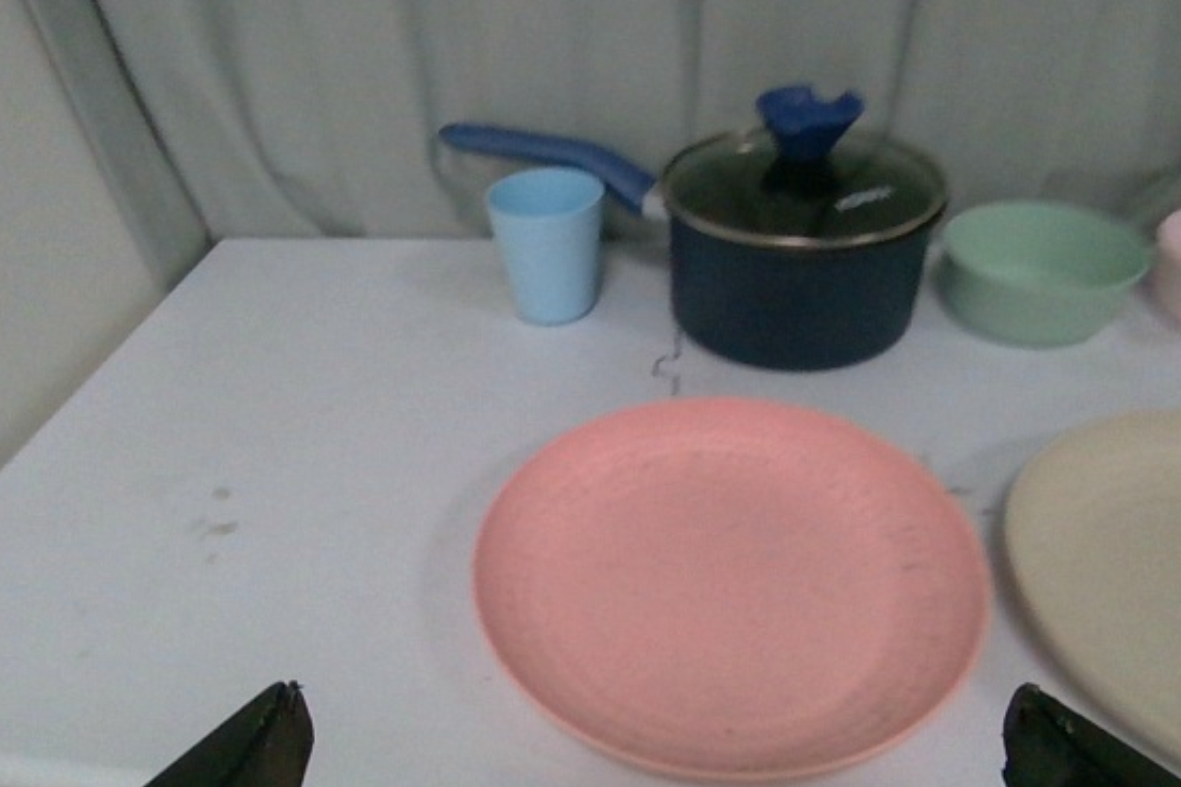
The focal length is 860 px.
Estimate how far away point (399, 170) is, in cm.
64.2
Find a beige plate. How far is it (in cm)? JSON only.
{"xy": [1128, 510], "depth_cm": 41.8}
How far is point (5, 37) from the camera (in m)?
0.518
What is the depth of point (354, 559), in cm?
45.1
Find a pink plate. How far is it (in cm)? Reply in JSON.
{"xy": [734, 589], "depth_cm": 41.1}
